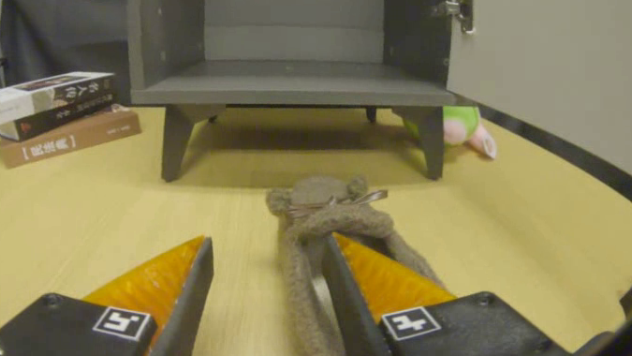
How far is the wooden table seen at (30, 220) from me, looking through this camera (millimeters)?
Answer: I'd estimate 219 millimeters.
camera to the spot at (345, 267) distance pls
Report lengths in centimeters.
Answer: It's roughly 12.6 centimeters from the lens.
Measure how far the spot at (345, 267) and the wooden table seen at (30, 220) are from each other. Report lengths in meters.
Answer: It comes to 0.323 meters.
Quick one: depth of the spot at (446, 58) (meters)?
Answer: Depth: 0.317 meters.
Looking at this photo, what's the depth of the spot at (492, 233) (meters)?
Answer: Close to 0.291 meters.
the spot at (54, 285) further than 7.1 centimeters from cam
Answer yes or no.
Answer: yes
